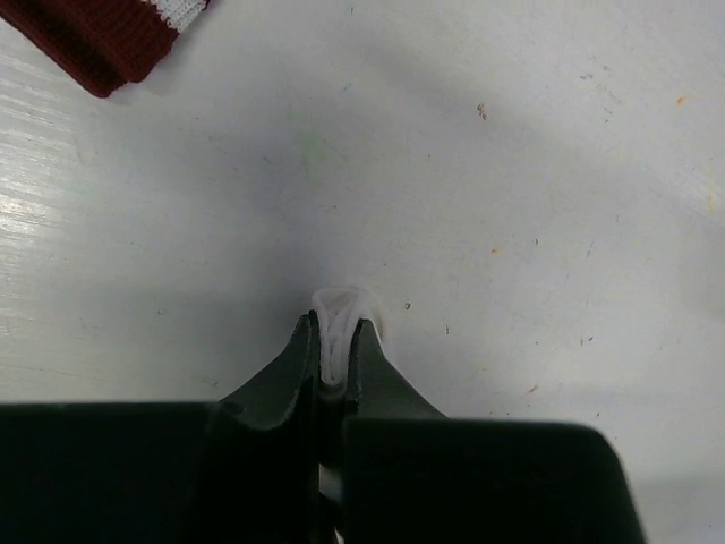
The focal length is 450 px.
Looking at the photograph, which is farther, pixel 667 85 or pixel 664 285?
pixel 664 285

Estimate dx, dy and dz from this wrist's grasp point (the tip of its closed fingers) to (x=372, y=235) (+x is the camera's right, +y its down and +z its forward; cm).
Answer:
(1.0, -3.1, 0.5)

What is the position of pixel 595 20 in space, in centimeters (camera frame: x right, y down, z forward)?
(8.4, -9.1, 15.7)

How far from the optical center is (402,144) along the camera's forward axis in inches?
5.72

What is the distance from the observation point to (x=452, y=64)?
0.14 metres

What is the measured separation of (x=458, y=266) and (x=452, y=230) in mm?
16

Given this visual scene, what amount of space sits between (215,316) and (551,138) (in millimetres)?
140

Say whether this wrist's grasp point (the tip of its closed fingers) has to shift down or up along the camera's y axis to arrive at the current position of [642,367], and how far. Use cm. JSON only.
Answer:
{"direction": "down", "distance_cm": 4.0}

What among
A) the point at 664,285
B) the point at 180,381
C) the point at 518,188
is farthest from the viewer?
the point at 664,285

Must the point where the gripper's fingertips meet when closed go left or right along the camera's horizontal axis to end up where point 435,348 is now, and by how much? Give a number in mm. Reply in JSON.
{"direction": "right", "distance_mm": 38}

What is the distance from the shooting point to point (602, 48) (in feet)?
0.54

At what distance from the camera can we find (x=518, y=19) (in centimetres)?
14.5

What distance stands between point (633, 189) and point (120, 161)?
20.8 centimetres

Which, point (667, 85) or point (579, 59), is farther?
point (667, 85)

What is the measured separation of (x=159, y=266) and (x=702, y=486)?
0.50 metres

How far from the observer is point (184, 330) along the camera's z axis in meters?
0.14

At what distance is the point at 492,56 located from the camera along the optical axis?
0.15 metres

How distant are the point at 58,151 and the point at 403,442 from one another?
0.12 meters

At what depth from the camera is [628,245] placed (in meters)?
0.22

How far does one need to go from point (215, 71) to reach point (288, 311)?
76mm

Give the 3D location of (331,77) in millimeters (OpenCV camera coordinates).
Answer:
(-9, -57, 128)

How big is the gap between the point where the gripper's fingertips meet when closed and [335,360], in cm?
4.6

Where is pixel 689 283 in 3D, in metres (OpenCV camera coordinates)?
(0.191, 0.005, 0.255)

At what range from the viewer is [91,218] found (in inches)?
4.59

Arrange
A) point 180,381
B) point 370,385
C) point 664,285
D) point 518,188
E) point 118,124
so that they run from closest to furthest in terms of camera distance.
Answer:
1. point 370,385
2. point 118,124
3. point 180,381
4. point 518,188
5. point 664,285

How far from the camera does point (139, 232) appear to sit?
0.12 m

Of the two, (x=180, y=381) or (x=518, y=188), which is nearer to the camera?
(x=180, y=381)
